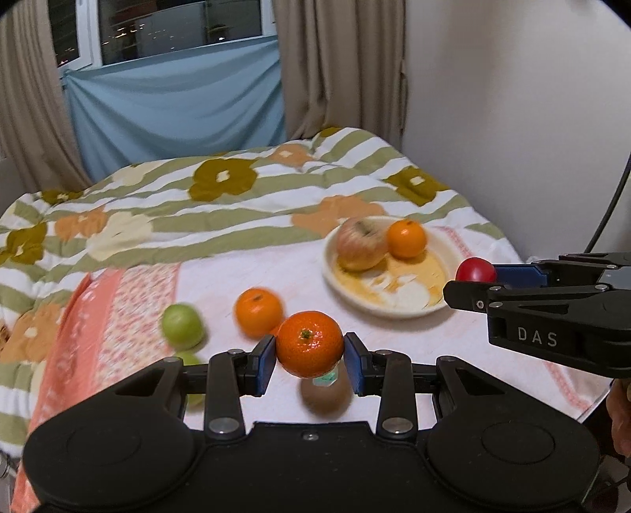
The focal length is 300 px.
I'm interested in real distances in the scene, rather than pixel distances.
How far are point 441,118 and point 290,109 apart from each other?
71.0cm

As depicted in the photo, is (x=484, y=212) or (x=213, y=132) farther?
(x=213, y=132)

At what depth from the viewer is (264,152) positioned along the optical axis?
1.251 metres

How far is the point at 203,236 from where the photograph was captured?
794 mm

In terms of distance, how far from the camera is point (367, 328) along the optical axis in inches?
13.33

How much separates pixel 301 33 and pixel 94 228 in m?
1.139

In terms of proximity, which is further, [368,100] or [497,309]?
[368,100]

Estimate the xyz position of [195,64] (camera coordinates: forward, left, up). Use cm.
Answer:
(109.7, 56.7, 103.4)

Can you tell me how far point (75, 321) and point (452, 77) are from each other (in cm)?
143.7

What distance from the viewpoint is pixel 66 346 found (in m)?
0.276

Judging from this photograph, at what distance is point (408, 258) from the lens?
422 mm

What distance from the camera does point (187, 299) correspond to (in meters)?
0.376

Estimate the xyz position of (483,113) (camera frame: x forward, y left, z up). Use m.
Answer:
(0.863, -0.663, 0.617)

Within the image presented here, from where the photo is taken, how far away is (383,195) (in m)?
0.890

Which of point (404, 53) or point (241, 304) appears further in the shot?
point (404, 53)

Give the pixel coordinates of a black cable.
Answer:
(608, 205)

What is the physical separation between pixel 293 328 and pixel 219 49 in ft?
5.027

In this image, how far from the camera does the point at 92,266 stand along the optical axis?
0.713 meters
